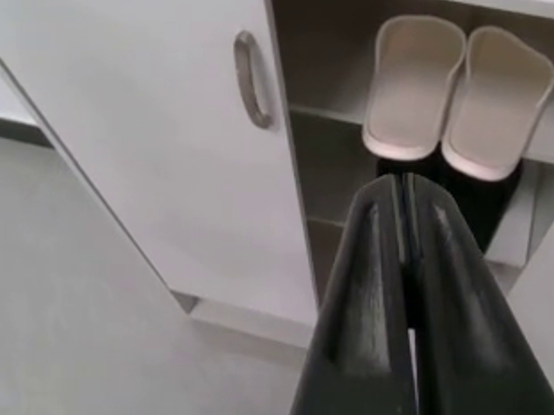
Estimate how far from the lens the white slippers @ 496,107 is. 58.0cm
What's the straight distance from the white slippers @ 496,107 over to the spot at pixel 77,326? 99.6cm
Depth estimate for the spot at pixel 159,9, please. 46.1cm
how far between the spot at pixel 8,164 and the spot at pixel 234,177 101.0cm
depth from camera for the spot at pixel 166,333 122.7cm
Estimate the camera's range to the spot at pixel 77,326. 126.5cm
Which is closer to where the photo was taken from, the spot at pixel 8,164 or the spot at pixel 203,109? the spot at pixel 203,109
